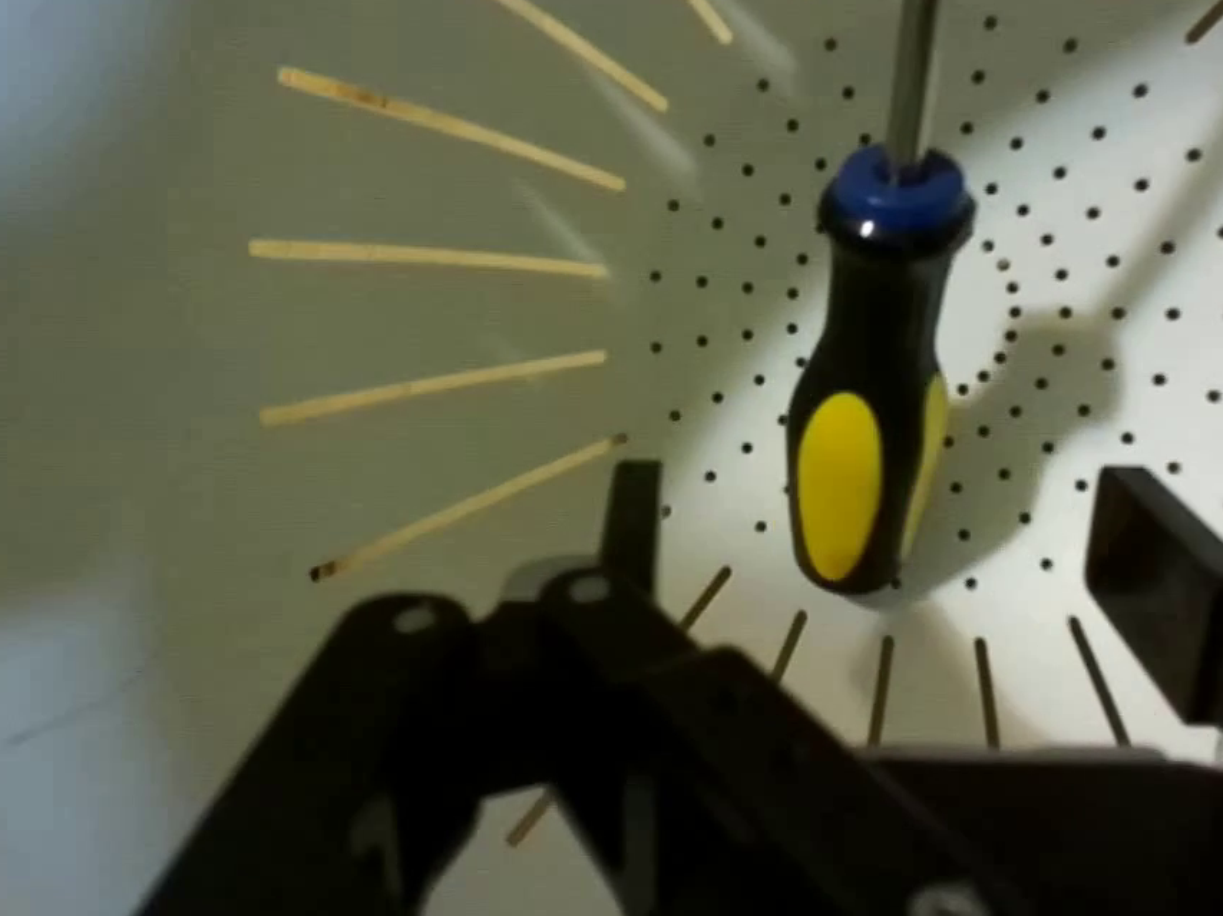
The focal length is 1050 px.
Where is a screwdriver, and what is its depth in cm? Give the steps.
Location: (866, 414)
Edge pixels: (824, 230), (957, 250)
Apparent size = sqrt((957 - 824)^2 + (250 - 230)^2) = 134 px
Real size ≈ 2.2 cm
Distance from the camera = focal length * real size / apparent size = 1050 * 2.2 / 134 = 17.2 cm
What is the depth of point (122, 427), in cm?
15.4
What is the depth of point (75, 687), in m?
0.14
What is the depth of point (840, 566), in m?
0.21
